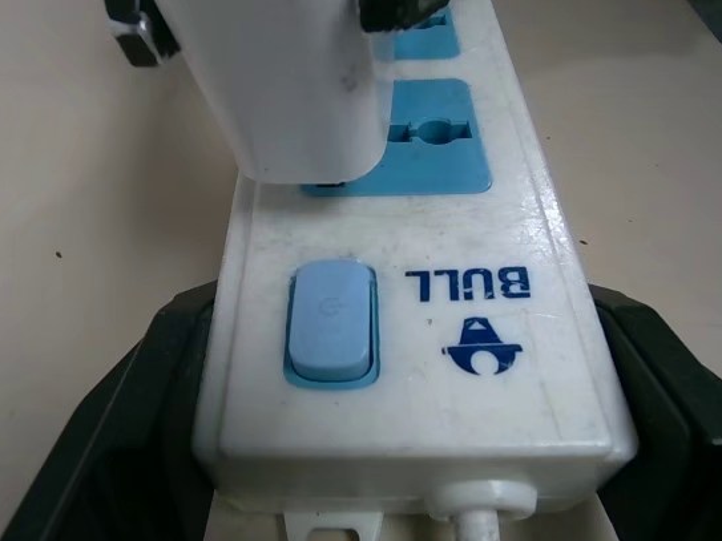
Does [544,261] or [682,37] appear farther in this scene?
[682,37]

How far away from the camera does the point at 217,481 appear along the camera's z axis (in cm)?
7.2

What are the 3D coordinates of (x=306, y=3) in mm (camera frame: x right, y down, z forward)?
(-6, -29, 56)

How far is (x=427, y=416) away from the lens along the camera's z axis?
0.068 meters

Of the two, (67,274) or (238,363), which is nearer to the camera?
(238,363)

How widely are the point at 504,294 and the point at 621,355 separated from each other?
18 mm

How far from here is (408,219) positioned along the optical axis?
85 mm

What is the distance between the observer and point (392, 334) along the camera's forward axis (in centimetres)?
7.5

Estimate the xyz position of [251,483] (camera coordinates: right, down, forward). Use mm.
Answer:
(-15, 29, 72)

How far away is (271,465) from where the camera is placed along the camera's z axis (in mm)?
67

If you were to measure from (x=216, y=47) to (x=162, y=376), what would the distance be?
0.042 m

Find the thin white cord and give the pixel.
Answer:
[483,537]

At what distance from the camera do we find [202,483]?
0.235 feet

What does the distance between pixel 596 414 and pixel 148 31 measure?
72 millimetres

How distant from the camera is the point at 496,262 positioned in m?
0.081

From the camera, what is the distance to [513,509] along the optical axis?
0.073m

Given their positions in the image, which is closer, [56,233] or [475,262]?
[475,262]

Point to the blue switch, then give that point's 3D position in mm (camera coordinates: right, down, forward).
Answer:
[333, 323], at (-4, 7, 72)
